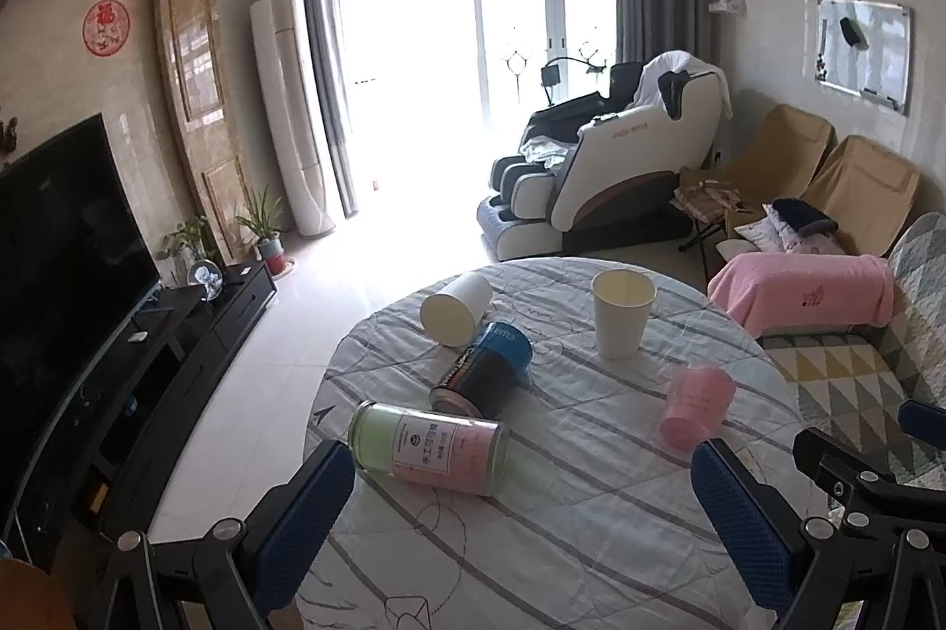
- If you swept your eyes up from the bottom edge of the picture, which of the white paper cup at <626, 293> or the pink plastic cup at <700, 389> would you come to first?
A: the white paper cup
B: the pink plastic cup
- B
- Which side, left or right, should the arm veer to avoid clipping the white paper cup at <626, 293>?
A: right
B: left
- B
